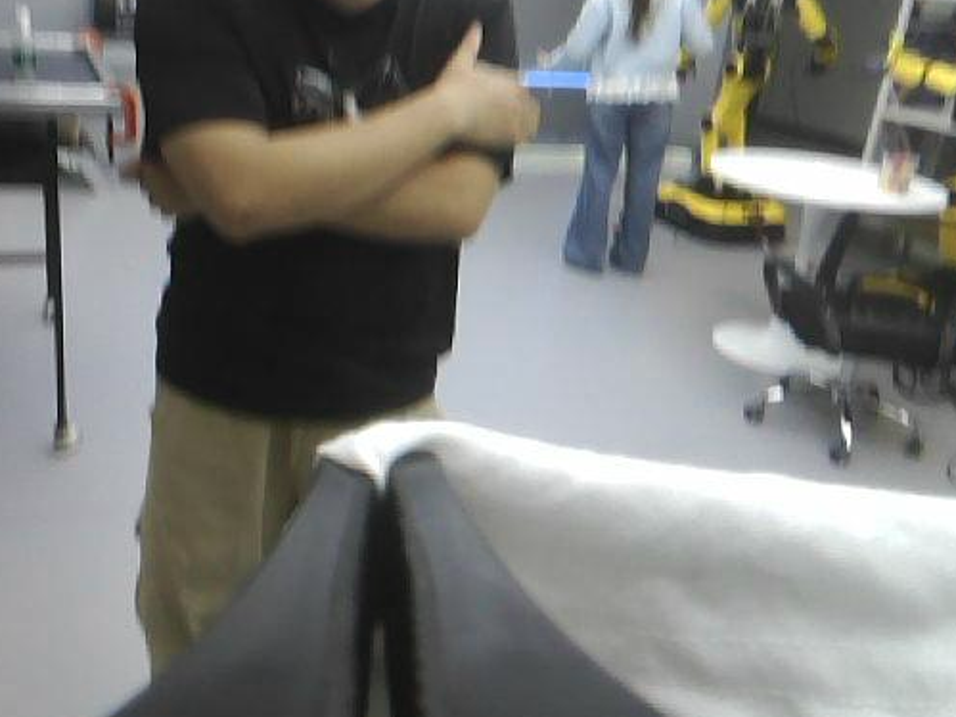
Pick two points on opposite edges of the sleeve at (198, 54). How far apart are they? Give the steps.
Physical span ≈ 9.2 cm
Opposite edges: (138, 71), (242, 43)
Span in the image = √((242 - 138)² + (71 - 43)²) = 108 px
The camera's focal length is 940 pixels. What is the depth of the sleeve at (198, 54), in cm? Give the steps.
Depth = focal length · physical span / span in the image = 940 · 9.2 / 108 = 80.1 cm
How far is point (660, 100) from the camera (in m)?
3.899
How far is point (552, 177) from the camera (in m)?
5.443
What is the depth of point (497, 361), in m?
3.165
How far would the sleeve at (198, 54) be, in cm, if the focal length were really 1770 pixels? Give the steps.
Depth = focal length · physical span / span in the image = 1770 · 9.2 / 108 = 150.8 cm
